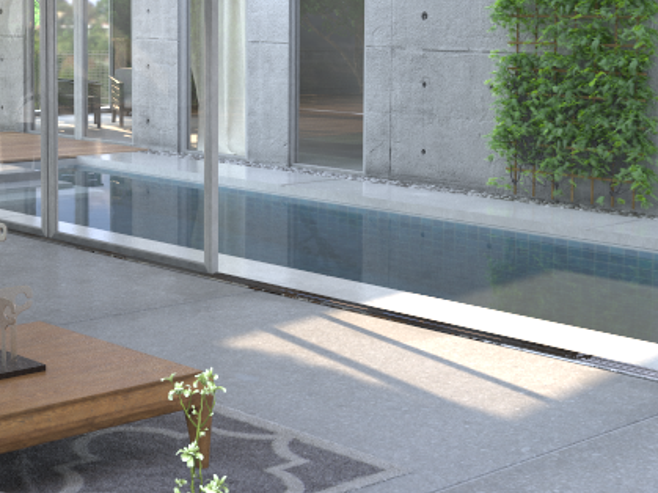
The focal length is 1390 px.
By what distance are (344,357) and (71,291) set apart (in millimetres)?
2147

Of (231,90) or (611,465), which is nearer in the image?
(611,465)

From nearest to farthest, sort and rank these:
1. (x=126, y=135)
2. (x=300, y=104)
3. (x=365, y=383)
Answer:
(x=365, y=383), (x=126, y=135), (x=300, y=104)

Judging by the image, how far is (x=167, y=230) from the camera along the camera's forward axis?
28.9 feet

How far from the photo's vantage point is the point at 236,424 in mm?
5450

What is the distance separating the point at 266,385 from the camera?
238 inches

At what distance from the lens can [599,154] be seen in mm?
11011

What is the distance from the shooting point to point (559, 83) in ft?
36.8

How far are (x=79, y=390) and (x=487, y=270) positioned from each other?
4.76 metres

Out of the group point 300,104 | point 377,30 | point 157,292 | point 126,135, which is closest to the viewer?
point 157,292

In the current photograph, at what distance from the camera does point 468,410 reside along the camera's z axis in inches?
223

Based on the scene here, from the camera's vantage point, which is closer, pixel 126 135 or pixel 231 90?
pixel 126 135

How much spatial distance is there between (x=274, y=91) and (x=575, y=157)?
13.1 feet

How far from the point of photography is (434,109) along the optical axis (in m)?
12.6

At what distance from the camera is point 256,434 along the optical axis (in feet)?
17.5

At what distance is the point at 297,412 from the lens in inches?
222

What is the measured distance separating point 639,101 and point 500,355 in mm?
4782

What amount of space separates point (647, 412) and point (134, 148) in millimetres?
4370

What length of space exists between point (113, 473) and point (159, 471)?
0.16 metres

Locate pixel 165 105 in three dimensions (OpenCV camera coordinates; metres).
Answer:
(-1.02, -0.88, 8.69)

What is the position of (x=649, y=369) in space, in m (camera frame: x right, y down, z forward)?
(1.44, 0.55, 6.28)

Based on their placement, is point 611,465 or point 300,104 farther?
point 300,104

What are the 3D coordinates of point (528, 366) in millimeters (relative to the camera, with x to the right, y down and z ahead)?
(905, 540, 6370)
